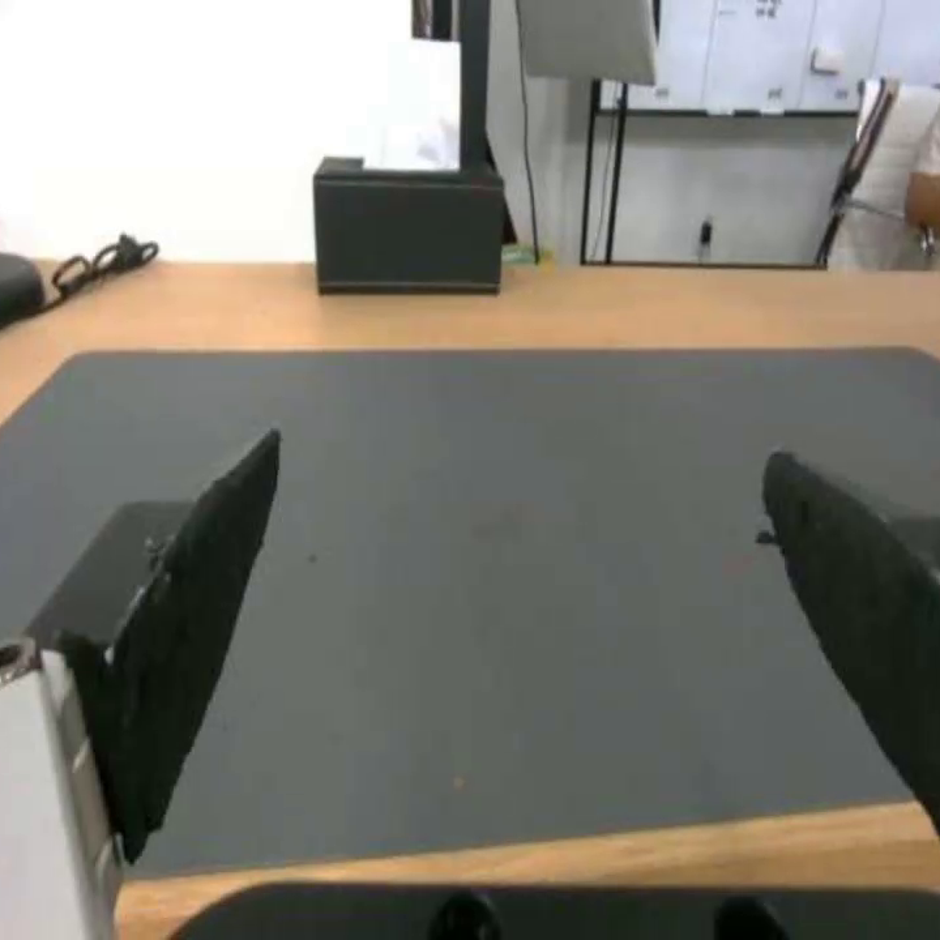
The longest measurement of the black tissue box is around 20.0 centimetres.
